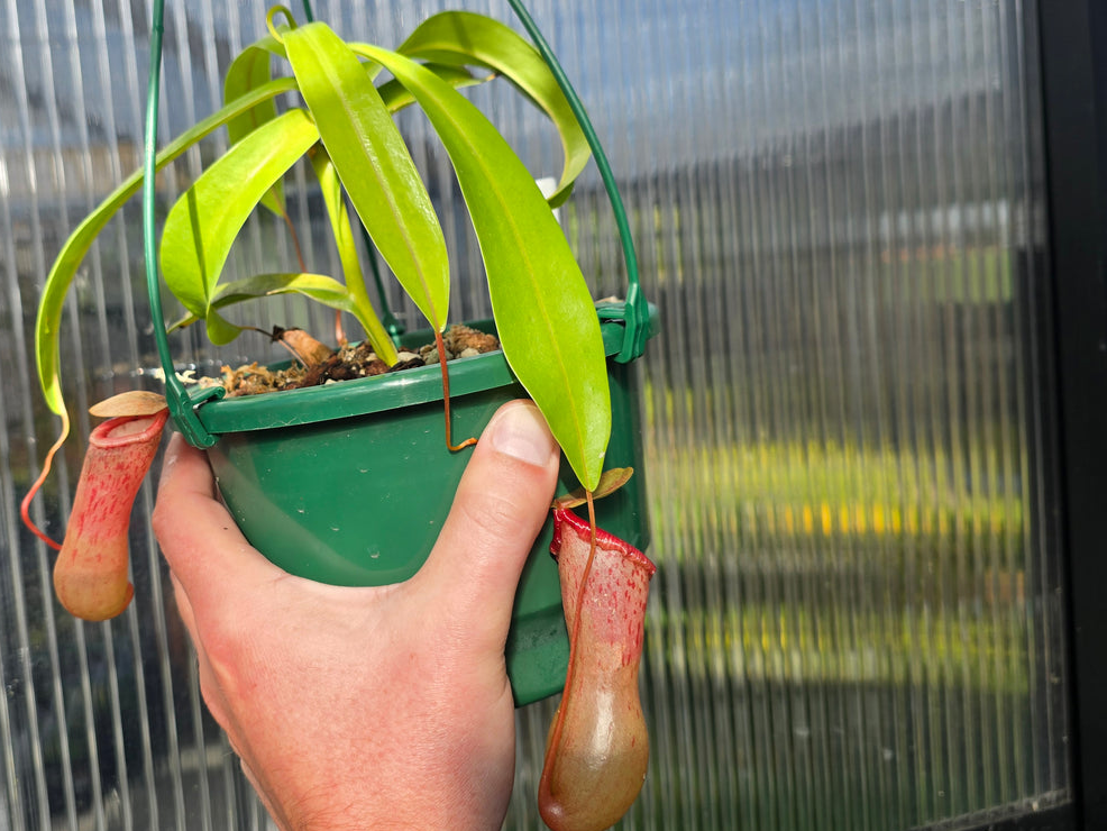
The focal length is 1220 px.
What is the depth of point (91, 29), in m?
0.547
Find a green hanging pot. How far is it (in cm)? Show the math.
Location: (403, 481)
Endpoints: (210, 453), (647, 527)
Apparent size = √((647 - 210)² + (527 - 453)²) = 443 px
True size ≈ 13.7 cm
Distance from the camera = focal length · true size / apparent size = 1220 · 13.7 / 443 = 37.7 cm
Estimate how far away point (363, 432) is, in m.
0.367
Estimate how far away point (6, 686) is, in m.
0.546
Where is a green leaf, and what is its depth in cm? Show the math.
Location: (524, 272)
Endpoints: (401, 54), (601, 474)
Apparent size = √((601 - 401)² + (474 - 54)²) = 465 px
True size ≈ 13.5 cm
Distance from the camera = focal length · true size / apparent size = 1220 · 13.5 / 465 = 35.4 cm
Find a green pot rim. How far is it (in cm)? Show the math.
Location: (384, 390)
Endpoints: (206, 422), (656, 330)
Apparent size = √((656 - 206)² + (422 - 330)²) = 459 px
True size ≈ 13.5 cm
Distance from the camera = focal length · true size / apparent size = 1220 · 13.5 / 459 = 35.9 cm
